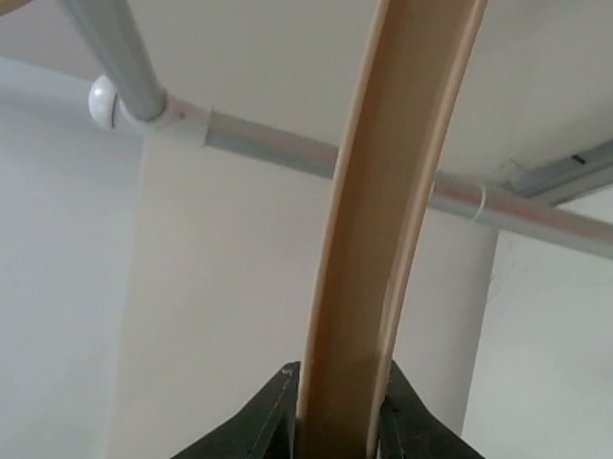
Operator: How far does pixel (x=484, y=196) lie from the point of view of this shot? (in m) Leave out the unit.
Robot: 0.376
Operator: How far does pixel (x=405, y=394) lie from the point of view of this shot? (in m) Leave out the unit.
Robot: 0.110
Operator: How far does pixel (x=585, y=6) lie from the point of view of this shot? (in m) Leave out the unit.
Robot: 0.510
Operator: How far does pixel (x=160, y=441) lie from the point of view of this shot? (in m) Leave out the unit.
Robot: 0.924
Operator: How far does pixel (x=438, y=365) lie from the point of view of this shot? (in m) Leave out the unit.
Robot: 0.976
